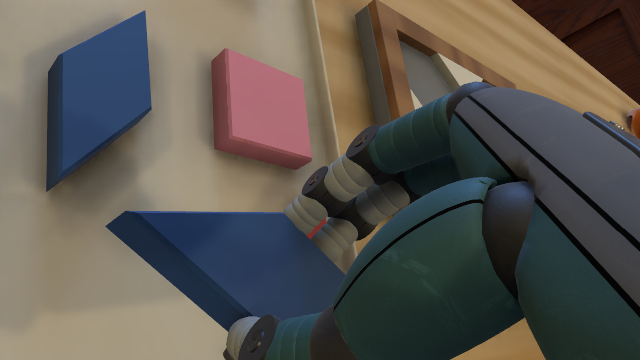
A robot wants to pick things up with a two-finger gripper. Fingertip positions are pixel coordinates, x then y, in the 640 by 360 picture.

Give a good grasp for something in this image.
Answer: [[14, 77], [163, 112]]

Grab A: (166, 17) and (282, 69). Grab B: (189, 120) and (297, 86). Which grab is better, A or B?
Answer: B

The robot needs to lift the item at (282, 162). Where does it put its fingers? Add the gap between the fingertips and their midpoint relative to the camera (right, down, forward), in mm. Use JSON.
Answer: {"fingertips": [[190, 97], [308, 116]], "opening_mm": 78, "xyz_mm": [-34, -38, 268]}

